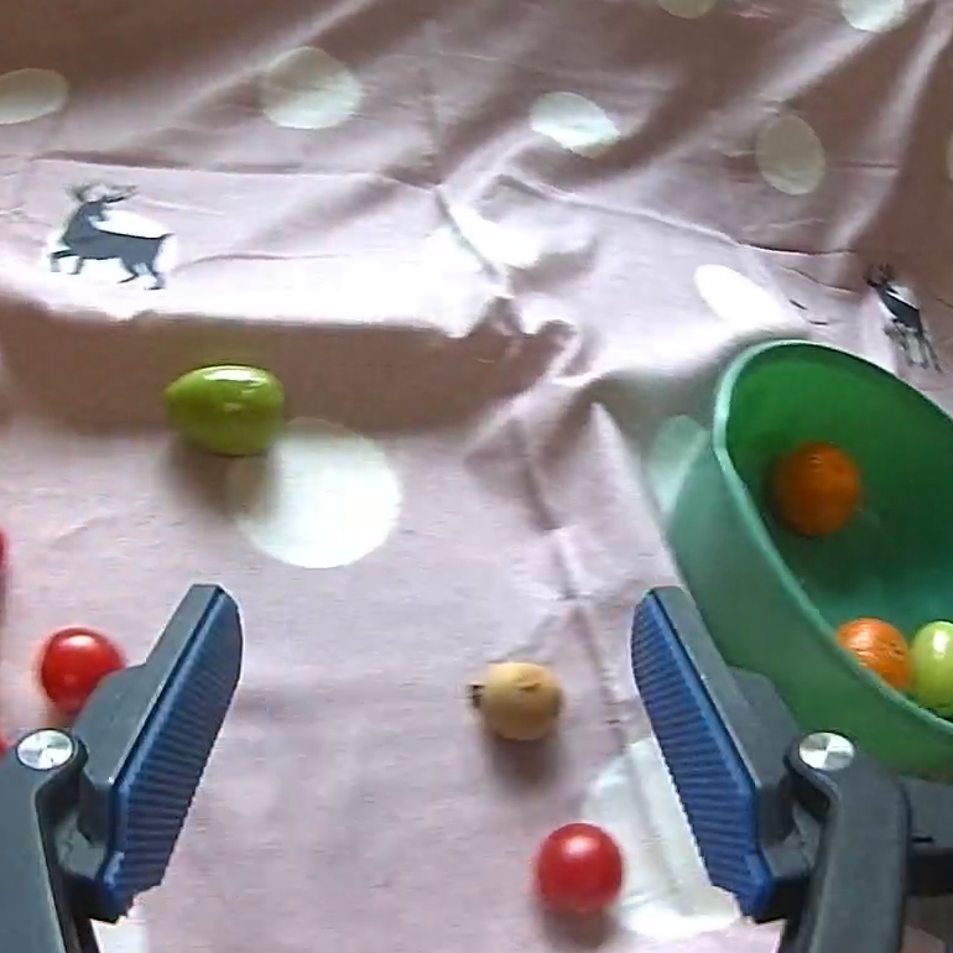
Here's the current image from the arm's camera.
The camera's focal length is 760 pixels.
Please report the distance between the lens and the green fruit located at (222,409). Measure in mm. 275 mm from the camera.
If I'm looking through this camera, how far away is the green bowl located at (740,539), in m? It's 0.231 m away.
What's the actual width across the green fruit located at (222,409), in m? Around 0.046 m across.
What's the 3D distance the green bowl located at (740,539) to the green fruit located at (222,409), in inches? 7.4 in
